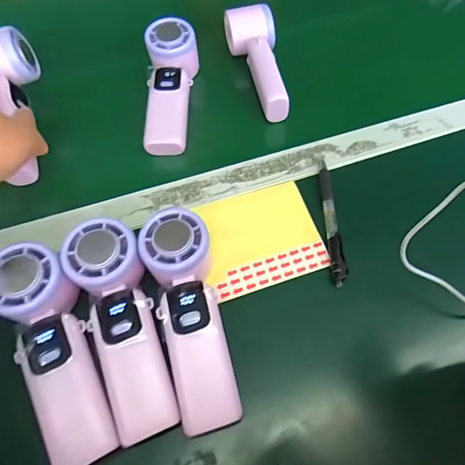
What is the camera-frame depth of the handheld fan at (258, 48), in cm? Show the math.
Opposite edges: (248, 5), (271, 122)
Actual size across the view ≈ 14.2 cm
Apparent size = √((271 - 248)² + (122 - 5)²) = 119 px
Focal length ≈ 420 px
Depth = focal length · actual size / apparent size = 420 · 14.2 / 119 = 50.1 cm
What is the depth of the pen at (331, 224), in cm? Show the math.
Opposite edges: (324, 161), (340, 288)
Actual size across the view ≈ 12.6 cm
Apparent size = √((340 - 324)² + (288 - 161)²) = 128 px
Depth = focal length · actual size / apparent size = 420 · 12.6 / 128 = 41.3 cm
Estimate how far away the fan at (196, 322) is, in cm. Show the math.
Opposite edges: (166, 208), (222, 428)
Actual size across the view ≈ 18.4 cm
Apparent size = √((222 - 166)² + (428 - 208)²) = 227 px
Depth = focal length · actual size / apparent size = 420 · 18.4 / 227 = 34.0 cm
